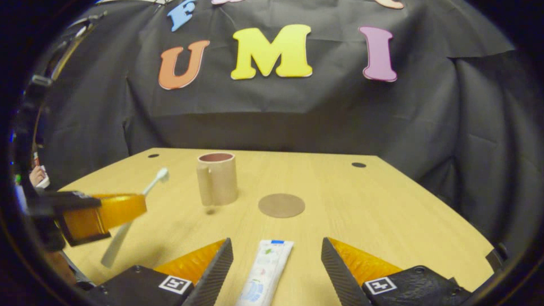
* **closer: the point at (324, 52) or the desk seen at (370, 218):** the desk seen at (370, 218)
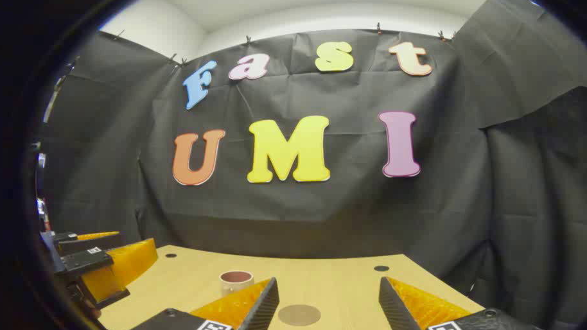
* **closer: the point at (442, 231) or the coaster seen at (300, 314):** the coaster seen at (300, 314)
